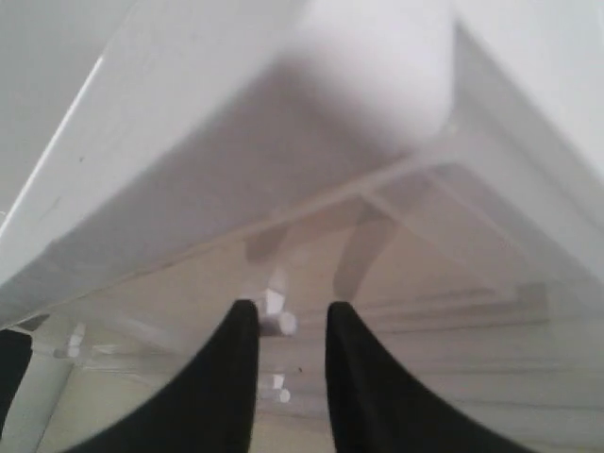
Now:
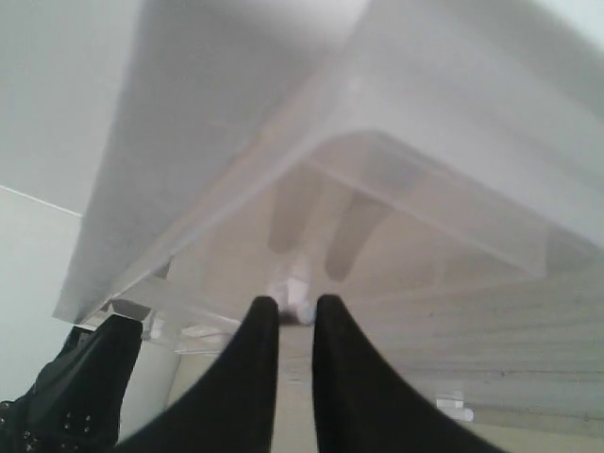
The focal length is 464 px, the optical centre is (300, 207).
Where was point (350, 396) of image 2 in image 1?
on the gripper
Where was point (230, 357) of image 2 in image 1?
on the gripper
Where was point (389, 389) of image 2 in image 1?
on the gripper
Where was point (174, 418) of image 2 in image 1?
on the gripper
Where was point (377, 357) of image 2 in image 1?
on the gripper
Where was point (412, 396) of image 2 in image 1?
on the gripper
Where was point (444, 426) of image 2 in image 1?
on the gripper
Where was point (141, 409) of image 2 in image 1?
[13, 426]
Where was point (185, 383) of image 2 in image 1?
[67, 401]
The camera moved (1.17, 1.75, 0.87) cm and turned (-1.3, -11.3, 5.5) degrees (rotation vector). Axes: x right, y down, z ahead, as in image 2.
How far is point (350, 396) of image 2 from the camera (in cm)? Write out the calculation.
Same point in image 1: it moves with the camera, so can't triangulate
Depth by eye ≈ 7.4 cm
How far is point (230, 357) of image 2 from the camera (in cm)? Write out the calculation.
Same point in image 1: it moves with the camera, so can't triangulate
Depth by eye ≈ 8.6 cm
